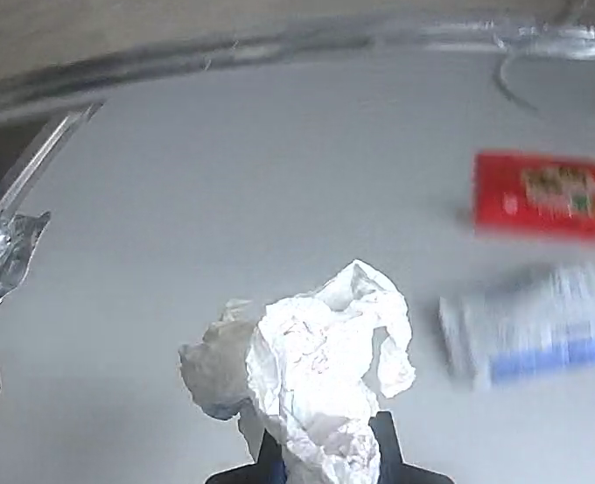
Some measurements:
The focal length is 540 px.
How distant is the crumpled white paper wad located at <330, 385> from the red sachet located at <557, 197> in mm?
=> My estimate is 283 mm.
Distance from point <164, 28> to the white-and-blue packet located at <535, 328> in mm?
=> Just about 508 mm.
How much is the distance from point <130, 24> to the table located at <242, 175> in mm?
=> ~296 mm
